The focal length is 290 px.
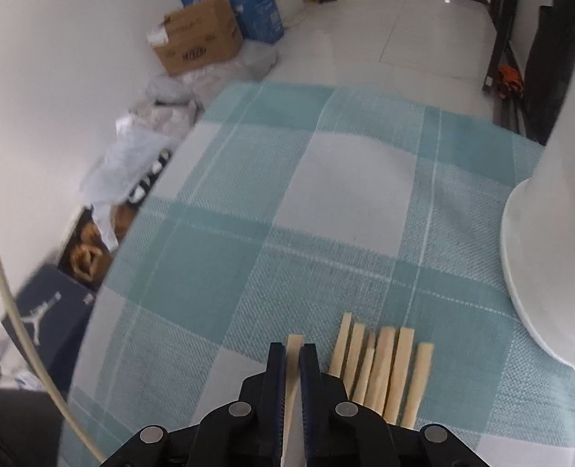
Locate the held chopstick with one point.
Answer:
(6,280)

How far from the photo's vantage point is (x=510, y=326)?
0.10 metres

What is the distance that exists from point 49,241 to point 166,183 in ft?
2.63

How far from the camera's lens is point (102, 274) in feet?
2.03

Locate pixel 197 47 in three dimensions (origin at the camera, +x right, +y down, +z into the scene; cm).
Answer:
(-29.4, -62.7, 77.2)

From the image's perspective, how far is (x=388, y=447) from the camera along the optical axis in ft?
0.17

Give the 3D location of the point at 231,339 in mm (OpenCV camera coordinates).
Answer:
(-28, 51, 132)

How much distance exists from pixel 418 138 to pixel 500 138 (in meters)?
0.07

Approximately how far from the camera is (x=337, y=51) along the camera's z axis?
37.22 inches

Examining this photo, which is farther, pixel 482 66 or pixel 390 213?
pixel 482 66

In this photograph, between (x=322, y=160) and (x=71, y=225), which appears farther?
(x=71, y=225)

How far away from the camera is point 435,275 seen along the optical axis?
0.12 m

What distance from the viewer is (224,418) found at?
0.07m

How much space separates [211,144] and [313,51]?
102.7 centimetres

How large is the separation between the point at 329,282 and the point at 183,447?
0.10 metres

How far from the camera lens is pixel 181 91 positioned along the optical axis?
84.3 cm

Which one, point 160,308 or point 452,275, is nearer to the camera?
point 452,275

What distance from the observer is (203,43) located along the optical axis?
76.0 centimetres
